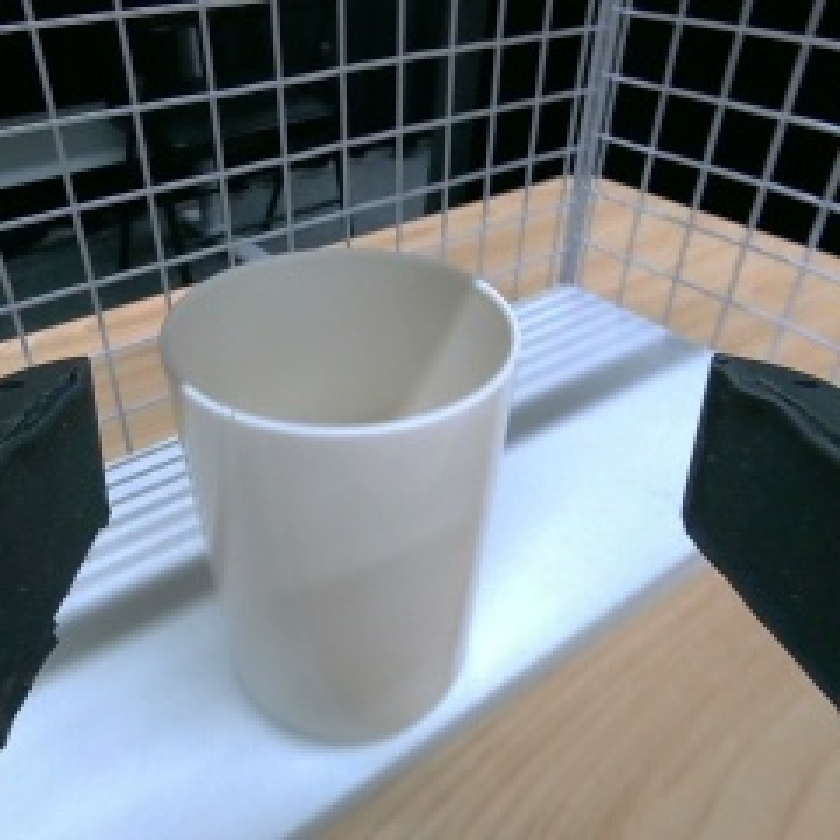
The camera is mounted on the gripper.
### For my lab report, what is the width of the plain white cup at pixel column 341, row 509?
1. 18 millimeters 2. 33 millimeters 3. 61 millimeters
3

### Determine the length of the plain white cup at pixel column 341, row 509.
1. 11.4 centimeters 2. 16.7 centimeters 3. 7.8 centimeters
1

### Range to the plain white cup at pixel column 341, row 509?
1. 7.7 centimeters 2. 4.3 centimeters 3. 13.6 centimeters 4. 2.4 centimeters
3

